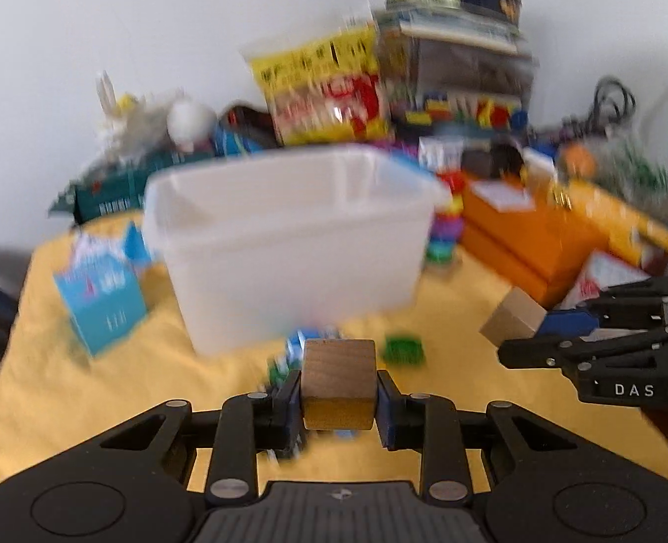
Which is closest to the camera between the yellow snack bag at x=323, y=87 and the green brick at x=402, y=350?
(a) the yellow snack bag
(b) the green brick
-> (b) the green brick
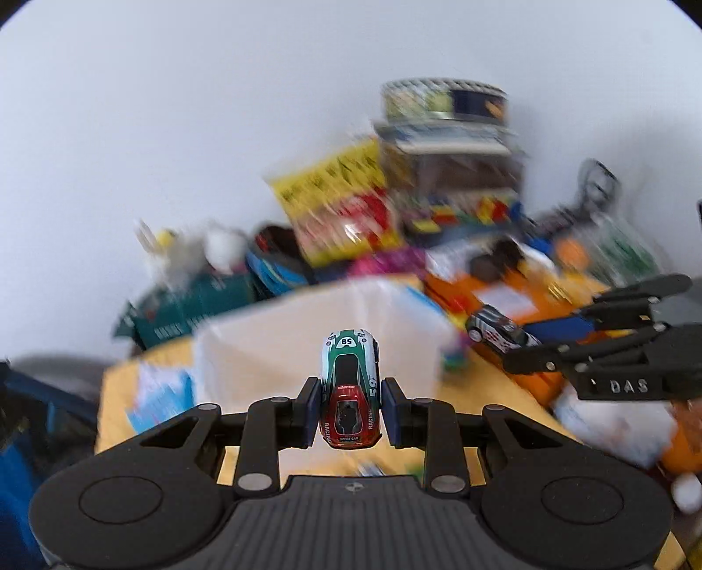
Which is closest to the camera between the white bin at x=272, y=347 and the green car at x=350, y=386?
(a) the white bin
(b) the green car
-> (b) the green car
